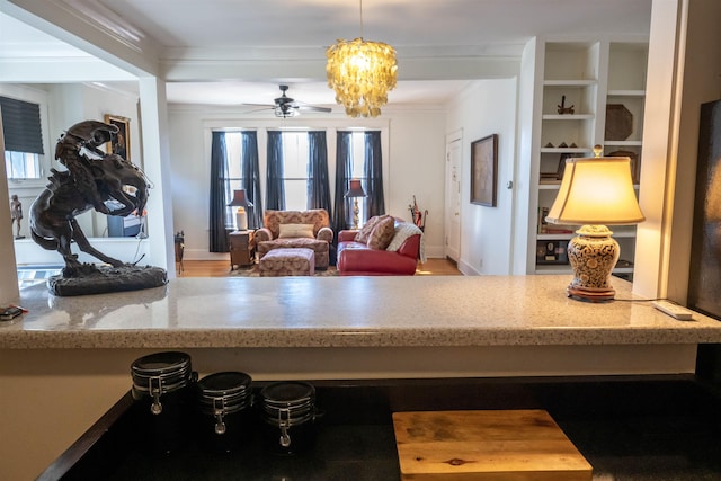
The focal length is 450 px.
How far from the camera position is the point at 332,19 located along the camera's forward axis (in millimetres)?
3500

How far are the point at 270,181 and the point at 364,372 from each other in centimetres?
677

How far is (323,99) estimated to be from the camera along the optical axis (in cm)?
692

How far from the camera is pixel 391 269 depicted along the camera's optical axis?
15.3 ft

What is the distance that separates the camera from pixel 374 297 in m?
1.37

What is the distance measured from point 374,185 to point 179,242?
3.19 m

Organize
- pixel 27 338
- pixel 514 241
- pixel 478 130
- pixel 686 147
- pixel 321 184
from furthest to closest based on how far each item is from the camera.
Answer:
pixel 321 184
pixel 478 130
pixel 514 241
pixel 686 147
pixel 27 338

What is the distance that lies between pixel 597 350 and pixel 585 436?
215 mm

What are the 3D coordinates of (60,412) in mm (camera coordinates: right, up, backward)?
(-761, -437, -1148)

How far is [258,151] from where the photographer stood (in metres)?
7.59

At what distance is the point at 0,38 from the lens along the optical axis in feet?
12.3

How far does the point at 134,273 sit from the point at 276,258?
405 cm

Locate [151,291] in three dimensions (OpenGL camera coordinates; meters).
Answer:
(-0.67, -0.16, -1.45)

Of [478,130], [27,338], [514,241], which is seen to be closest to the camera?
[27,338]

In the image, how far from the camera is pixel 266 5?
3184 mm

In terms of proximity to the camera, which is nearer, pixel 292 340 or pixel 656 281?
pixel 292 340

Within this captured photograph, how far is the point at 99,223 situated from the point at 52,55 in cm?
218

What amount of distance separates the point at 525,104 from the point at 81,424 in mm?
4038

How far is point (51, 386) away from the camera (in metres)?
1.14

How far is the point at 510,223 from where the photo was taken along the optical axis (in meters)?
4.41

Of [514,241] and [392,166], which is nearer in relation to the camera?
[514,241]

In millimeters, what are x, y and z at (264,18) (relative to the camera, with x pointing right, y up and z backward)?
(-734, 1691, -3455)

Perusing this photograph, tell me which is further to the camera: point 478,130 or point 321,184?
point 321,184
